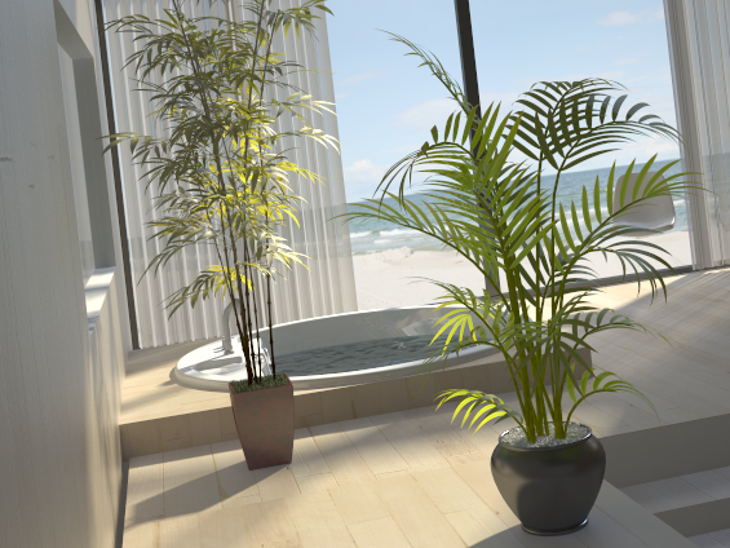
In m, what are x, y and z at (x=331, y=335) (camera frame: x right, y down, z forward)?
(-0.17, 0.31, 5.97)

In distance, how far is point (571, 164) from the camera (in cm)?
291

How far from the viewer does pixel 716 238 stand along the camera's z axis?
22.6 ft

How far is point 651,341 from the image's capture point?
5141mm

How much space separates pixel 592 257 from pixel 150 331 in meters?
11.8

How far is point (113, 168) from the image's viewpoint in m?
6.31

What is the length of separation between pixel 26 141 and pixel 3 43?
0.26 metres

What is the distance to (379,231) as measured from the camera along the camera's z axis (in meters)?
17.1

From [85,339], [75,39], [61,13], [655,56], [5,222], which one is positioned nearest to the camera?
[5,222]

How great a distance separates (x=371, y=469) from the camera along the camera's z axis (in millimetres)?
3770

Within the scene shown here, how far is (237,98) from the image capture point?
20.6 feet

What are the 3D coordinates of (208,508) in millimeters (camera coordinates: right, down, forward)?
(-463, 694, 3602)

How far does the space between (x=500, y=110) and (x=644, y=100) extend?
2.17 meters

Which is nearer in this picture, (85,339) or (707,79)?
(85,339)

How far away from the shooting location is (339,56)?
54.9 ft

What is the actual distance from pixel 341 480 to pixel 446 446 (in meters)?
0.41

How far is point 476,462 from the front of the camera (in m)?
3.70

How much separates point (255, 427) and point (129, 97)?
9.48ft

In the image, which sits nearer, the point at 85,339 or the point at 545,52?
the point at 85,339

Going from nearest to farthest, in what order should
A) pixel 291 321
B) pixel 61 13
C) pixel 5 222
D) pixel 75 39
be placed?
pixel 5 222 < pixel 61 13 < pixel 75 39 < pixel 291 321

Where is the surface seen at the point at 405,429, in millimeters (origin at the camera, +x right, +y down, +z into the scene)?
(147, 551, 4204)

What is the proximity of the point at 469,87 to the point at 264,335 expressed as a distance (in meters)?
1.95

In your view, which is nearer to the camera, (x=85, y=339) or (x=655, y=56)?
(x=85, y=339)
